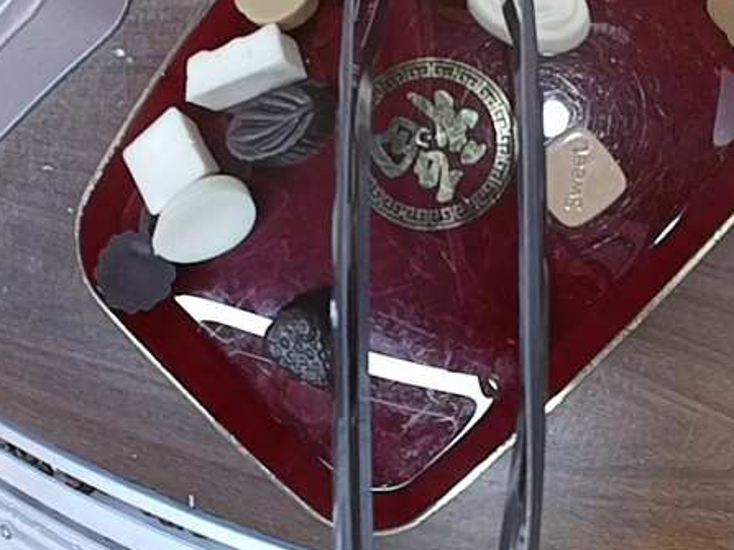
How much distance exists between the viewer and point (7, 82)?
0.187 metres

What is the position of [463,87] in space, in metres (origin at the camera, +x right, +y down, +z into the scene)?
(0.029, -0.059, 0.165)

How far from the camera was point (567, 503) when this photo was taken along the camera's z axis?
7.07 inches

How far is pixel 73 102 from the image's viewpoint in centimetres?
20.9

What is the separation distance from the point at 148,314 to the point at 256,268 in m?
0.046

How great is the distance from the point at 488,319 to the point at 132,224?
0.136 metres

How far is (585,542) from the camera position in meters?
0.180

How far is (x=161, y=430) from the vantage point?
0.724ft

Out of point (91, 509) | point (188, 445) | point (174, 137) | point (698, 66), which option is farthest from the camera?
point (91, 509)

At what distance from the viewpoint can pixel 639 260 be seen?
15.9 cm

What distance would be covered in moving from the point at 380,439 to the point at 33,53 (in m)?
0.198

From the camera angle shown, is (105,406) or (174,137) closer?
(174,137)

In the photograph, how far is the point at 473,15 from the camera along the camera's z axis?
160mm

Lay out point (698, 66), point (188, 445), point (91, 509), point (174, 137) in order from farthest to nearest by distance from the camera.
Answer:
point (91, 509) > point (188, 445) > point (174, 137) > point (698, 66)

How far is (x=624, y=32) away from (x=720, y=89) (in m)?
0.035

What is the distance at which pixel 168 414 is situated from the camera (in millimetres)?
218

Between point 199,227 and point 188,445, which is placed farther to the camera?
point 188,445

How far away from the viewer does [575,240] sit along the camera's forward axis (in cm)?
16.4

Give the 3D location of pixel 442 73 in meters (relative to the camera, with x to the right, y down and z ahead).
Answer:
(0.023, -0.064, 0.166)

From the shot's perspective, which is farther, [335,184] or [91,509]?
[91,509]

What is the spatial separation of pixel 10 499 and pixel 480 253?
0.970ft

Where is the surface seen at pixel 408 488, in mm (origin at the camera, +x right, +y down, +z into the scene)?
(14, 76, 189)

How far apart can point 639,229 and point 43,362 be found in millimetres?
257
